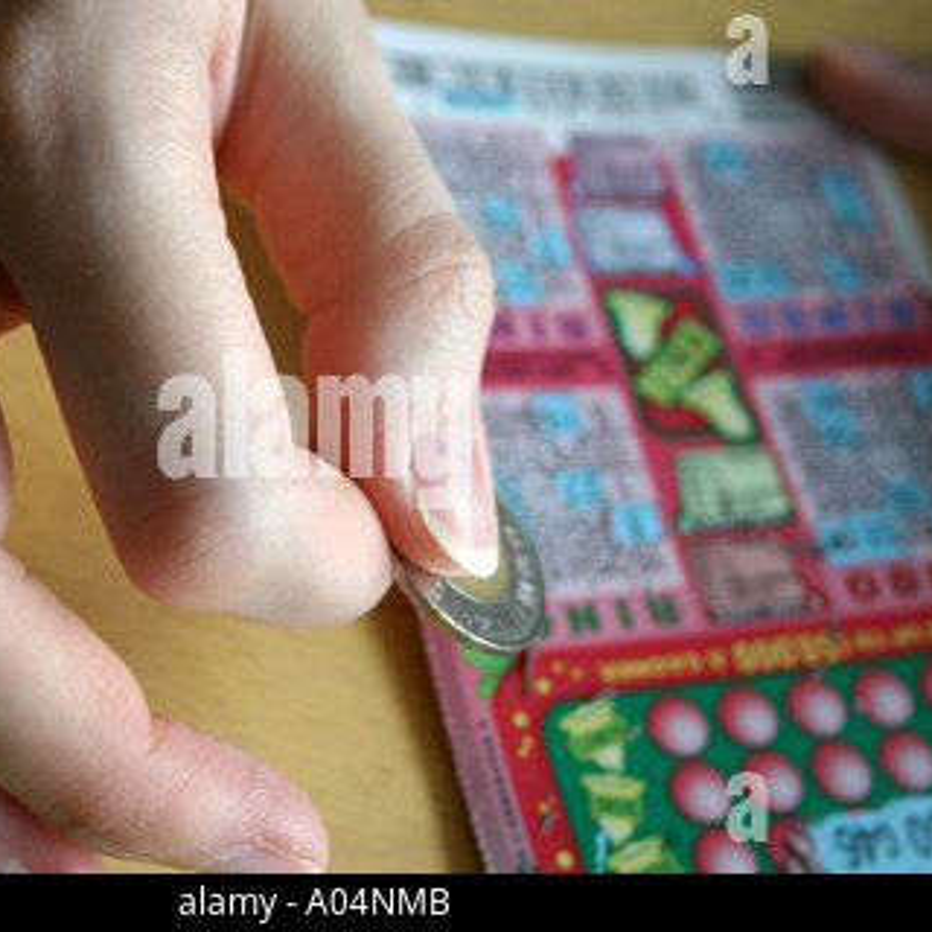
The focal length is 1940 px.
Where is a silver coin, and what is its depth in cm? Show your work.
Position in the image: (487, 598)
Endpoints: (412, 601), (543, 589)
Apparent size = √((543 - 412)² + (601 - 589)²) = 132 px
True size ≈ 1.8 cm
Distance = focal length · true size / apparent size = 1940 · 1.8 / 132 = 26.5 cm
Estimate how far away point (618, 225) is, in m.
0.344
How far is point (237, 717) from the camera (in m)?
0.273
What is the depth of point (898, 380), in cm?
34.9
